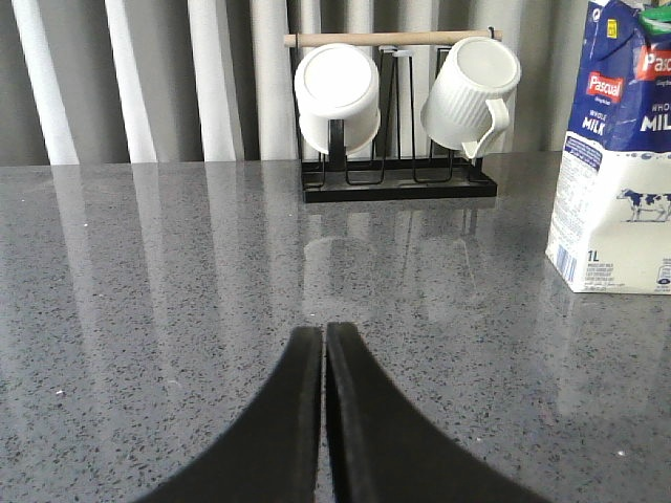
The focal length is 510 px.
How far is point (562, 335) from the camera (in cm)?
33.5
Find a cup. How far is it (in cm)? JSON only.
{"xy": [464, 110], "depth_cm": 53.2}
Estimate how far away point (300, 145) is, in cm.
71.5
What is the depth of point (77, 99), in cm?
72.4
